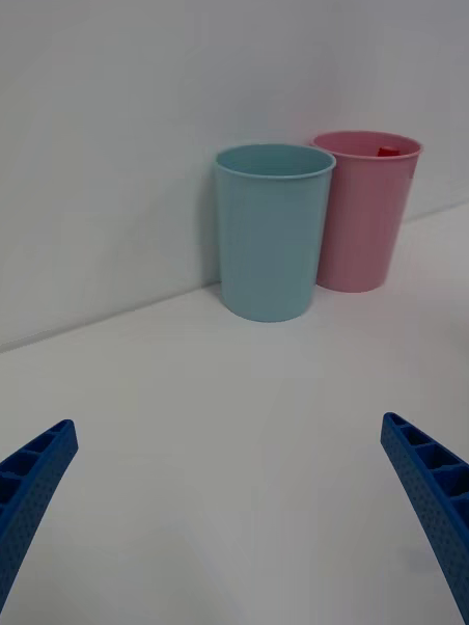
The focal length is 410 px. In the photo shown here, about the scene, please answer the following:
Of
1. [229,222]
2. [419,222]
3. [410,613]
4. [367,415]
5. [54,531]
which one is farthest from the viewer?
[419,222]

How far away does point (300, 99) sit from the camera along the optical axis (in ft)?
2.015

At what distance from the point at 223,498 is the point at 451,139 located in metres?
0.849

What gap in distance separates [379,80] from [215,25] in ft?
1.034

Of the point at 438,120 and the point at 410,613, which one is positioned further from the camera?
the point at 438,120

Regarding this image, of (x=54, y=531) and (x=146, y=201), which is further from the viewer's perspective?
(x=146, y=201)

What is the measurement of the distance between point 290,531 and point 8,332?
1.464ft

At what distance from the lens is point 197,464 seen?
40.5cm

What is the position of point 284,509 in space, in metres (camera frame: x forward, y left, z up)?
(0.363, -0.045, -0.176)

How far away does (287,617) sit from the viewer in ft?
0.964

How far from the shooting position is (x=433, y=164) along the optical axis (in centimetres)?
85.4

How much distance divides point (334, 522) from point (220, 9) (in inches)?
22.92

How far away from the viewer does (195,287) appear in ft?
2.259

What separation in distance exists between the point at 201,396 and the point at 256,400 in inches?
2.59

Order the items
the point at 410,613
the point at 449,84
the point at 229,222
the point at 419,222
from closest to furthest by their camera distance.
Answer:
the point at 410,613 < the point at 229,222 < the point at 449,84 < the point at 419,222

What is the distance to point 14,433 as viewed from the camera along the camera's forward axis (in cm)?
44.4

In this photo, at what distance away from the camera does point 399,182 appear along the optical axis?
0.576 meters

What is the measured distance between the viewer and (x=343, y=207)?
598 millimetres

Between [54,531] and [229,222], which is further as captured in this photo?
[229,222]

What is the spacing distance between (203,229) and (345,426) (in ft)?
1.190

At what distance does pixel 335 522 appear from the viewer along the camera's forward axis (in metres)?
0.351

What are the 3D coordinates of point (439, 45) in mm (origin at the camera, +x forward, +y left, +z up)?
(703, -355, 463)

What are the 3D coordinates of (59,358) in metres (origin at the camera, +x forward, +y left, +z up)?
(0.553, 0.238, -0.063)
